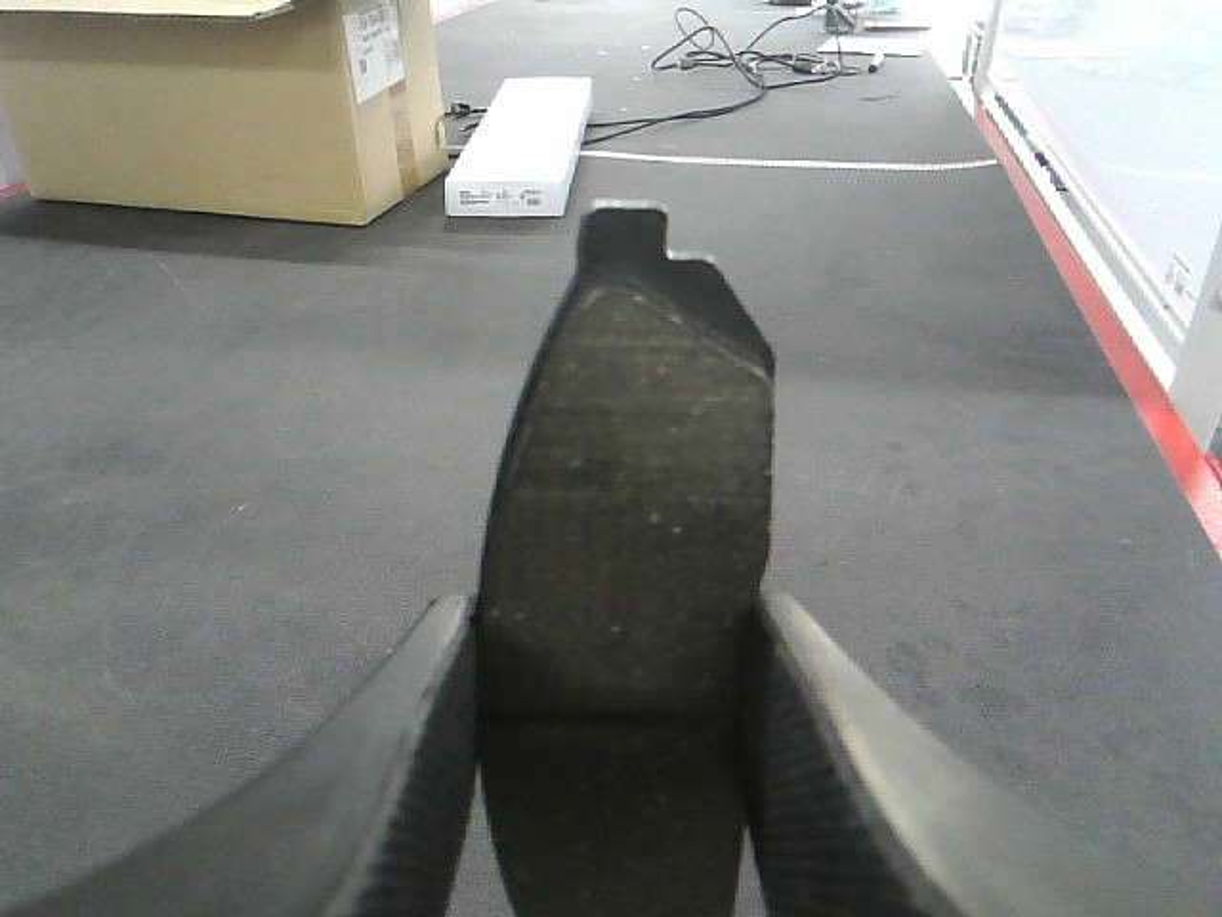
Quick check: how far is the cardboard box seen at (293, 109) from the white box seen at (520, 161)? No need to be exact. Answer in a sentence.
As the crow flies, the cardboard box seen at (293, 109) to the white box seen at (520, 161) is 26 cm.
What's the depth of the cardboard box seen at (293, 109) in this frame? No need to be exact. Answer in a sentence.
The camera is separated from the cardboard box seen at (293, 109) by 103 cm.
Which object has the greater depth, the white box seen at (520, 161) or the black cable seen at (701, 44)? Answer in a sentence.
Of the white box seen at (520, 161) and the black cable seen at (701, 44), the one farther from the camera is the black cable.
